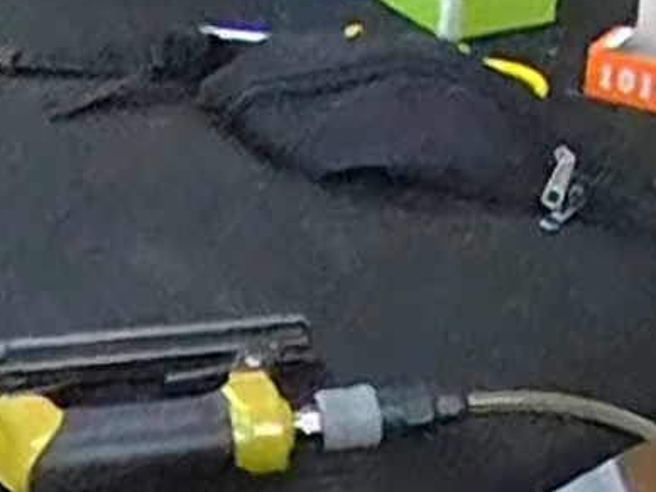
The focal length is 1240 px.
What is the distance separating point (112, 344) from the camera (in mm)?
615

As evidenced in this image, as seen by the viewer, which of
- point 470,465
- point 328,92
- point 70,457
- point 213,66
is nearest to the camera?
point 70,457

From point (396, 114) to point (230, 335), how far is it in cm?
27.3

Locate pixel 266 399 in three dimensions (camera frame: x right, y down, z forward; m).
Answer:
(-0.028, 0.069, 0.553)

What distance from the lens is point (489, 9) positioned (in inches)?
41.21

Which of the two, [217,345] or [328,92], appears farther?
[328,92]

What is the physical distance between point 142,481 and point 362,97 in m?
0.386

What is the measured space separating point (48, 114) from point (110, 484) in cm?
45.9

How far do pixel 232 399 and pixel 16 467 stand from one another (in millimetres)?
97

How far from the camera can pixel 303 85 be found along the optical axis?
856 mm

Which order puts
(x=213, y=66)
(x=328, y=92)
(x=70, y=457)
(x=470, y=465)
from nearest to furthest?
(x=70, y=457) < (x=470, y=465) < (x=328, y=92) < (x=213, y=66)

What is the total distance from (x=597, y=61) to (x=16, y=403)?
0.535m

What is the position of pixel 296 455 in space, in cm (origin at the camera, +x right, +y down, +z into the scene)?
(-1.4, 9.5, 55.7)

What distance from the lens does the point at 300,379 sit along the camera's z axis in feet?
1.984

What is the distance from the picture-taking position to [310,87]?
85.3 centimetres

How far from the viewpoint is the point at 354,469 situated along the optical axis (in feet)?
1.840

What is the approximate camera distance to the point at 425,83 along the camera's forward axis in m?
0.830

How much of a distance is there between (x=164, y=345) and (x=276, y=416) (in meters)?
0.094

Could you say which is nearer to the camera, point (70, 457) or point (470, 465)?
point (70, 457)

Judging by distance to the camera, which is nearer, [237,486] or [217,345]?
[237,486]

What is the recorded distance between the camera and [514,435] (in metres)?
0.591

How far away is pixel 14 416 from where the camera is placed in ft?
1.789

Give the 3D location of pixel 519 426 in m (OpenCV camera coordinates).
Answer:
(0.093, 0.087, 0.590)
